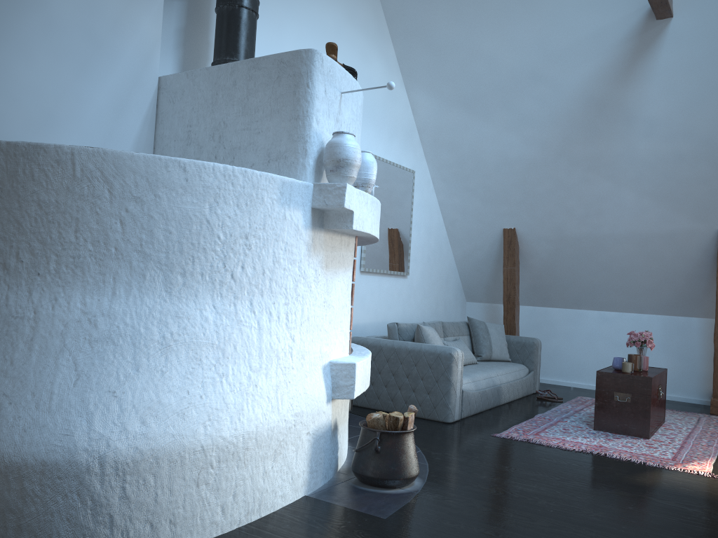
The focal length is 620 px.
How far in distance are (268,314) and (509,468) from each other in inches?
75.1

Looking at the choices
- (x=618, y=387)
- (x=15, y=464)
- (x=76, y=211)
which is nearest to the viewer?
(x=15, y=464)

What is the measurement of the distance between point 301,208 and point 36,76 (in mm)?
1547

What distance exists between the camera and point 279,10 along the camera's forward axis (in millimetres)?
5065

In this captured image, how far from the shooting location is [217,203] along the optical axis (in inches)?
111

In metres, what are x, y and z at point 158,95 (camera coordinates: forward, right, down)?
(3.88, -1.25, -1.08)

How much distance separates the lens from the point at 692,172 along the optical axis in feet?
19.5

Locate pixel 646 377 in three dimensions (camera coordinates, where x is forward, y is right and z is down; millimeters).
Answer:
(4950, 2291, 868)

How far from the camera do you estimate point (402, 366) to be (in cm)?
529

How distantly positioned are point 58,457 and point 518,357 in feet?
18.2

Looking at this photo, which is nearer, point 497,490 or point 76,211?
point 76,211

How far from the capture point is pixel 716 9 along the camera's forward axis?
5055 millimetres

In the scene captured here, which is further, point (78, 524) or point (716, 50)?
point (716, 50)

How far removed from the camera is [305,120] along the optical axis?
3.26m

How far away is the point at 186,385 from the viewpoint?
257cm

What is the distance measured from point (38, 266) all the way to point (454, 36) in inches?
192

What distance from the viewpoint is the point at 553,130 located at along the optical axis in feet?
20.8

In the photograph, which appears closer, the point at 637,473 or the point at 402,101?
the point at 637,473

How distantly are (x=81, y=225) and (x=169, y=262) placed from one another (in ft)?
1.26

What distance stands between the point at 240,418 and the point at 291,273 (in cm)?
78

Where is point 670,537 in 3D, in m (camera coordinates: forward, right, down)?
(2.87, 1.44, 1.24)

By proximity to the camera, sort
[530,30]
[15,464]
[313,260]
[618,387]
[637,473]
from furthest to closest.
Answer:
[530,30], [618,387], [637,473], [313,260], [15,464]

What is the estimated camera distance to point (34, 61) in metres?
3.22
